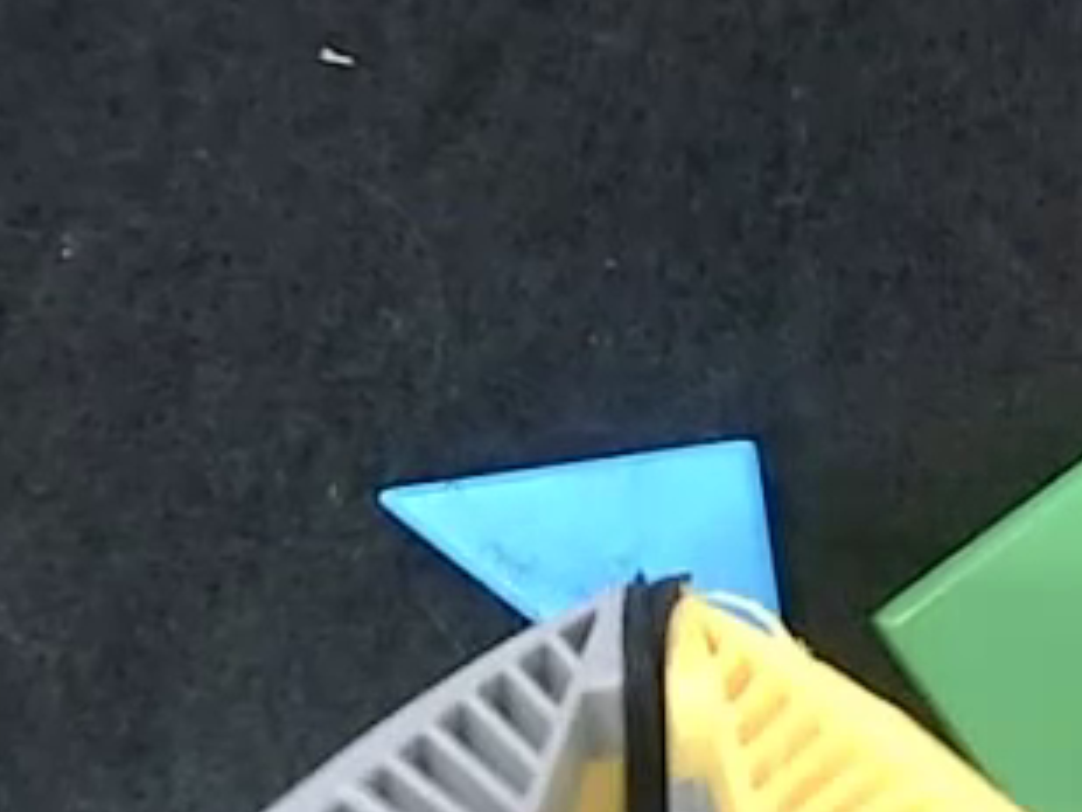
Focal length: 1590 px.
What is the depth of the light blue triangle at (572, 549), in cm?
14.1
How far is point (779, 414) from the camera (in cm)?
15.0
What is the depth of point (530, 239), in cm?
15.1
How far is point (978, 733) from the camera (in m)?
0.139
